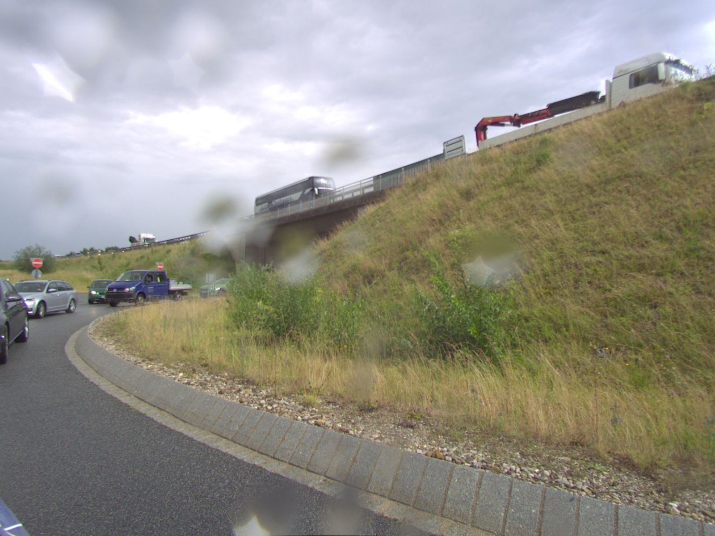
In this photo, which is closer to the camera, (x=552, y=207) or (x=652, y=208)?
(x=652, y=208)

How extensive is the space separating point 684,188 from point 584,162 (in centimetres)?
332

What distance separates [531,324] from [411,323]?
2594 mm

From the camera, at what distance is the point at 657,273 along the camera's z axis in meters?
7.21

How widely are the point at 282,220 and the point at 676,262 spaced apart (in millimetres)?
34454

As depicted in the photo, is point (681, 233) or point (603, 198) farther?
point (603, 198)

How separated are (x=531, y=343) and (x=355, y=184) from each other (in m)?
24.1

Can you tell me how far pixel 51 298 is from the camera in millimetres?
16649

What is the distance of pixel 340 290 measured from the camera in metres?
12.2

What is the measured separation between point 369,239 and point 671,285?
1097 centimetres

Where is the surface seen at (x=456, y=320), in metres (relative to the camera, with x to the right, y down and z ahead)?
(1.66, 0.86, 7.64)

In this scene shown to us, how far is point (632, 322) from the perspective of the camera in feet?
21.4

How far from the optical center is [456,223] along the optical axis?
13229 mm

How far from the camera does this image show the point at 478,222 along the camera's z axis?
41.0 feet

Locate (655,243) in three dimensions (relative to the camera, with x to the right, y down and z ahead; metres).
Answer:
(5.06, -0.41, 7.92)

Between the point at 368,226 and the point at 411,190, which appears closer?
the point at 368,226

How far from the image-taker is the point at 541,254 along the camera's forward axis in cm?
945

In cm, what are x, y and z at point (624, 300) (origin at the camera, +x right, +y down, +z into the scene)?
(400, 48, 697)

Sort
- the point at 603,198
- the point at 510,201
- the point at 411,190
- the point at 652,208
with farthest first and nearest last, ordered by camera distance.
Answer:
the point at 411,190 > the point at 510,201 > the point at 603,198 > the point at 652,208

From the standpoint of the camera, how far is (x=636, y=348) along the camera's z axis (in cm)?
607

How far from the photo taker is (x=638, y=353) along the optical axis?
596 centimetres

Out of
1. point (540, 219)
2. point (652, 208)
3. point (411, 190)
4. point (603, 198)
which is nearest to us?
point (652, 208)

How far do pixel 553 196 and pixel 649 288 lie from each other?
506 cm
